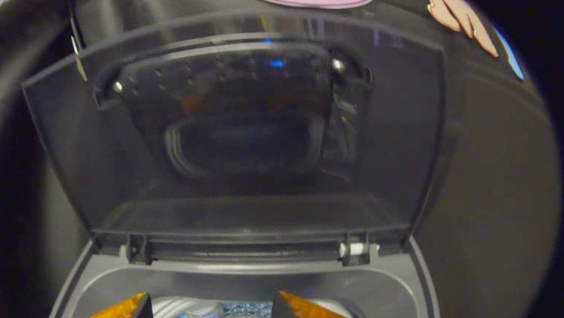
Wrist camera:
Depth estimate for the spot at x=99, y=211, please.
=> 18.7 centimetres
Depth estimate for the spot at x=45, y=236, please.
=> 20.7 centimetres
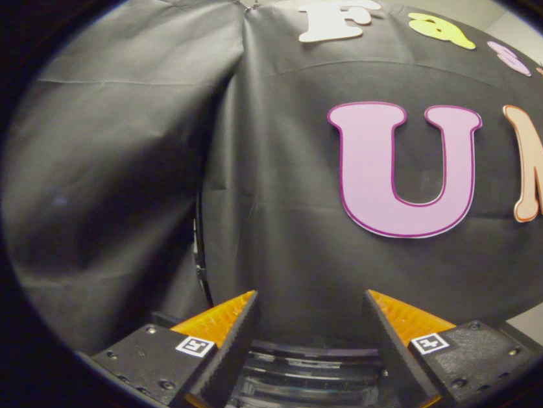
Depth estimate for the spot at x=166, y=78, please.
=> 29.7 centimetres
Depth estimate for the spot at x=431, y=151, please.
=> 28.9 centimetres
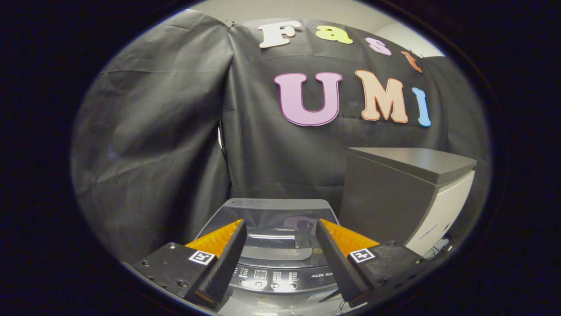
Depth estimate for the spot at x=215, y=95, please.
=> 48.5 centimetres
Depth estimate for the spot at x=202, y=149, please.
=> 48.9 centimetres
